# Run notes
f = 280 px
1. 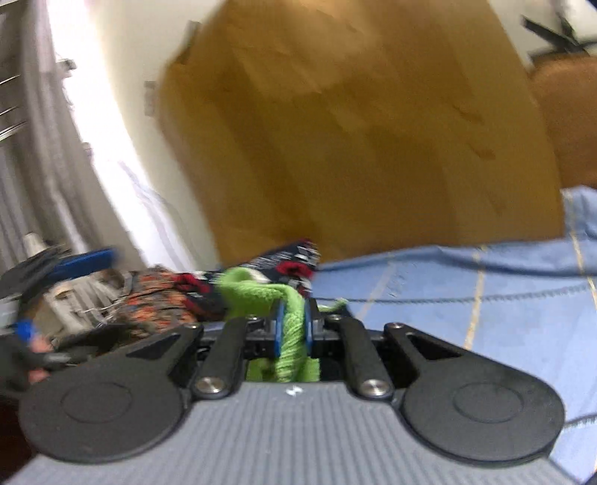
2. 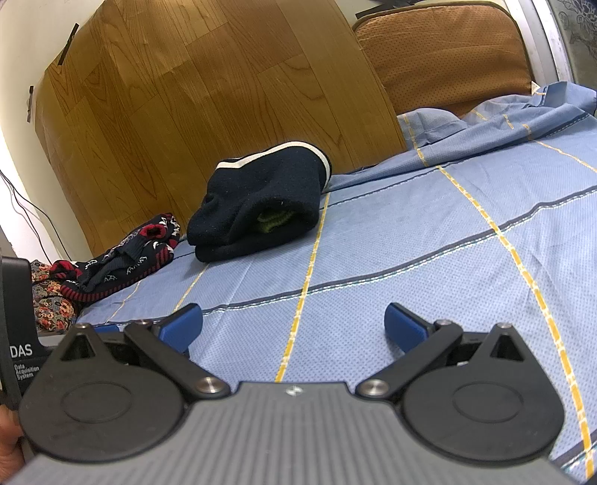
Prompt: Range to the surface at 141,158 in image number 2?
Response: approx. 39.0 centimeters

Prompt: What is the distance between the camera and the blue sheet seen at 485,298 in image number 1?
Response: approx. 31.0 centimeters

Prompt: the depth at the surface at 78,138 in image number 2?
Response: approx. 37.9 centimeters

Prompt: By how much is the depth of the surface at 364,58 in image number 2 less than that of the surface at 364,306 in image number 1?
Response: 14.6 centimeters

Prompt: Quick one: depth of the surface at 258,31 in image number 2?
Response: approx. 29.2 centimeters

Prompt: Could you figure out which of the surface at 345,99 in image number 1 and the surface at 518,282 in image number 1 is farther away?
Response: the surface at 345,99 in image number 1

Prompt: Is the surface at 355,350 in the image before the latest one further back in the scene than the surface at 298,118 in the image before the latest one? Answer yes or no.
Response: no

